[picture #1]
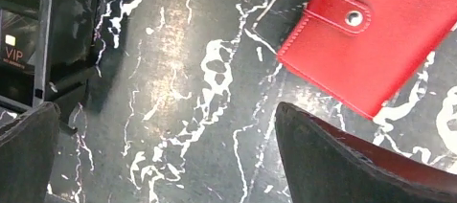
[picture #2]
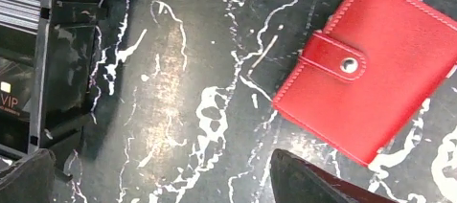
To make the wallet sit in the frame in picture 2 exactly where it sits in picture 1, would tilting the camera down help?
Yes
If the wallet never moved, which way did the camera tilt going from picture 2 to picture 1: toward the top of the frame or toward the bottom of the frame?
Toward the bottom of the frame
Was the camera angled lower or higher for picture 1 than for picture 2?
Lower
